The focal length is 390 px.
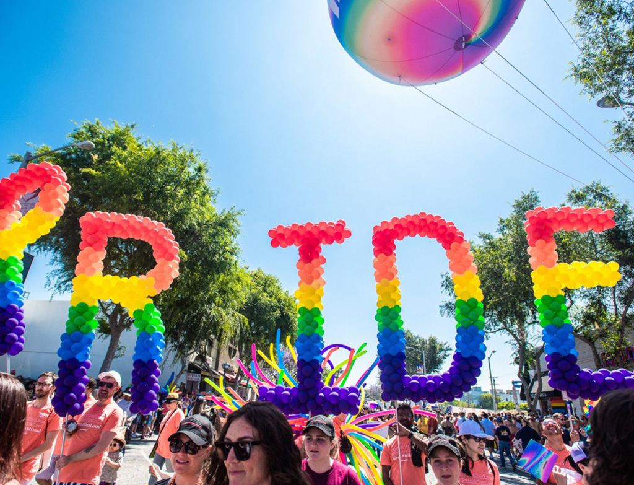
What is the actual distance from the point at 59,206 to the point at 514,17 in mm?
6556

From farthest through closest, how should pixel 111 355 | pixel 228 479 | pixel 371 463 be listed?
pixel 111 355 → pixel 371 463 → pixel 228 479

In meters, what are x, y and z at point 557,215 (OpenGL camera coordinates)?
(2.59, 0.29, -4.20)

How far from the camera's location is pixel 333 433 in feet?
9.82

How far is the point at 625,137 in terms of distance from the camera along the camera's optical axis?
1284cm

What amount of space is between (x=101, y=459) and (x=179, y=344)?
15537mm

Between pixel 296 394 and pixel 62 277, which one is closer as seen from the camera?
pixel 296 394

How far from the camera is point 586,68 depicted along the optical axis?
12477mm

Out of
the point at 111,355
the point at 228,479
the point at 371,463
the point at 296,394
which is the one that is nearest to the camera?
the point at 228,479

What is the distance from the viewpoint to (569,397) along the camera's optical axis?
3.73 m

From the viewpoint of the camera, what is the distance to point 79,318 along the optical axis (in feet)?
12.7

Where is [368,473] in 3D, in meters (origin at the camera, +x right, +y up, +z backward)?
(0.60, -2.67, -4.50)

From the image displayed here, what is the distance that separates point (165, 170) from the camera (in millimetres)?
15016

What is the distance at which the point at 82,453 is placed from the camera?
3.62 m

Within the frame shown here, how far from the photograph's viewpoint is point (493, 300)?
747 inches

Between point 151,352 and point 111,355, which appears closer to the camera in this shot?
point 151,352

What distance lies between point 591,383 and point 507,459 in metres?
13.7

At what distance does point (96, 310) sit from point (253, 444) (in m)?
2.70

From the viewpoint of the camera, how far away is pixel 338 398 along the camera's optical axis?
3.73 m

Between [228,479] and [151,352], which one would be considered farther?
[151,352]

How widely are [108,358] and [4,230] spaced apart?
11792 millimetres

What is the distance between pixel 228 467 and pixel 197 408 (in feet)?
11.1

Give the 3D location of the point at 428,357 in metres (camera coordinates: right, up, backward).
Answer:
(17.46, -17.99, -60.78)
